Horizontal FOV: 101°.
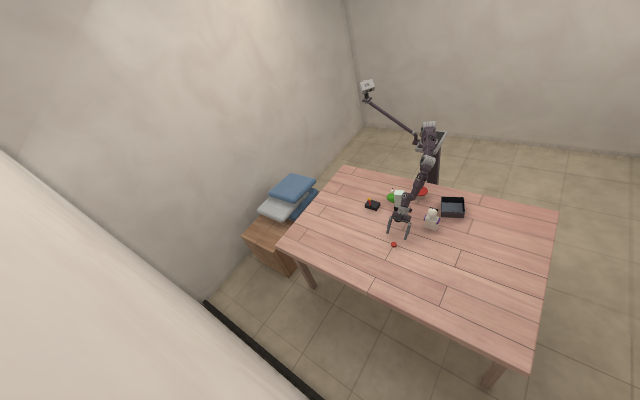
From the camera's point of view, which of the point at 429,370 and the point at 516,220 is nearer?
the point at 516,220

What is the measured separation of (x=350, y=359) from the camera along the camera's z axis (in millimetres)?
1981

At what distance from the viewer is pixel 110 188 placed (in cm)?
177.8

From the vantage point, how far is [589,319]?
179.0 centimetres

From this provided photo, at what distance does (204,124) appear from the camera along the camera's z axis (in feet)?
7.137

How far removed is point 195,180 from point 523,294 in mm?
2344

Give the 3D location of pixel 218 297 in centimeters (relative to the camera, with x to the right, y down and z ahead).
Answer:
(-101.0, 97.0, 265.6)

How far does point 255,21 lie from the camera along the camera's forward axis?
2298 mm

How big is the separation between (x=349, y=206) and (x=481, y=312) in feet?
3.513

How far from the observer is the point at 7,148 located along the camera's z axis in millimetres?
1379

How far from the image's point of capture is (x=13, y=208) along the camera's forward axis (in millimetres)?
421

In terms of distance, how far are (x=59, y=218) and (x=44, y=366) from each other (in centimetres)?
76.5

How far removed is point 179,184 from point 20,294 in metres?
2.151

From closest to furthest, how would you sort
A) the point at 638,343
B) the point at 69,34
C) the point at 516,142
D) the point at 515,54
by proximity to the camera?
the point at 69,34 < the point at 638,343 < the point at 515,54 < the point at 516,142

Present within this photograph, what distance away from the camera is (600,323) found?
1761 mm

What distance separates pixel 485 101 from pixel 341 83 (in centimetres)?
170.4

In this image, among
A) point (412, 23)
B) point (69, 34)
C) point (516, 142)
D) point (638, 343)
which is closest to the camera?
point (69, 34)

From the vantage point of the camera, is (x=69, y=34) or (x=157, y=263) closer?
(x=69, y=34)

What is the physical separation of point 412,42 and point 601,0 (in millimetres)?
1489

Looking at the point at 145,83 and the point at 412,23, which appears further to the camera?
the point at 412,23

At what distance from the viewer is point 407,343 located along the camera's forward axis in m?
1.961

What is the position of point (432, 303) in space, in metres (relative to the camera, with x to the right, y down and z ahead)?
(0.601, 0.553, 1.426)

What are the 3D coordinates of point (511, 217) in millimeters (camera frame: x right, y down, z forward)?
(1193, 109, 1662)
